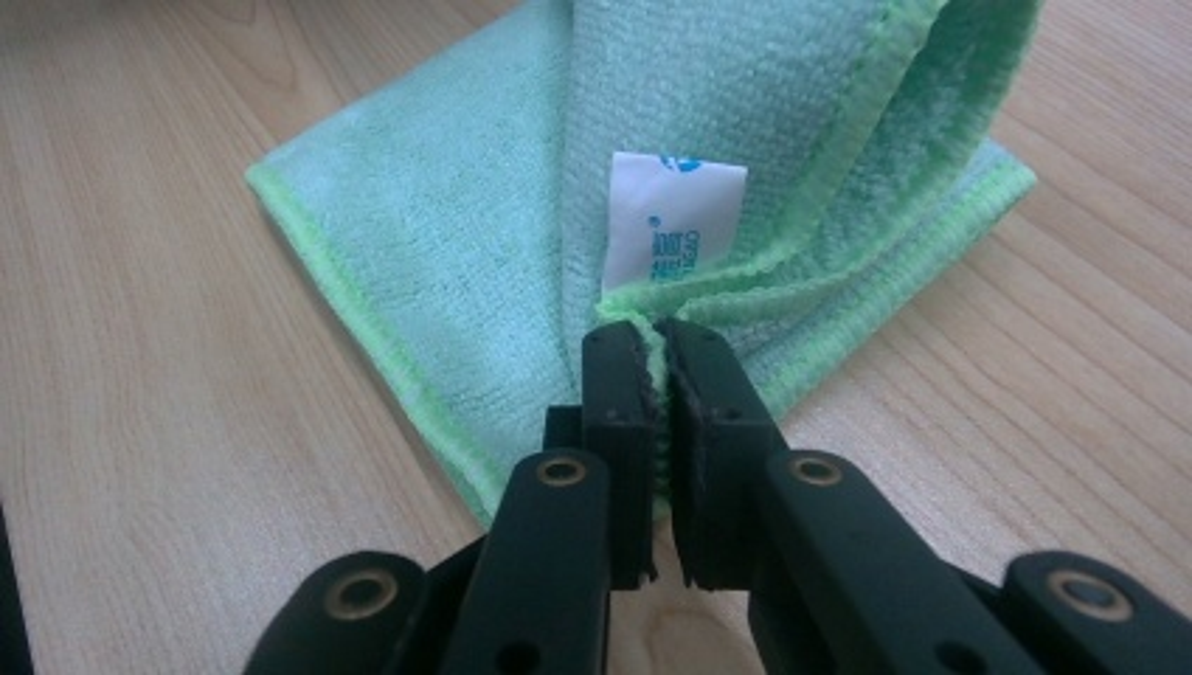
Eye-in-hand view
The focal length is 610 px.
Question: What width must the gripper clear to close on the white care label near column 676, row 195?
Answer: 2.0 cm

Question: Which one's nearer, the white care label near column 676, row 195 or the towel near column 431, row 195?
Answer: the white care label

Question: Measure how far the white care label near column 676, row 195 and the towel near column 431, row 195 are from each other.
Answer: 6.9 cm

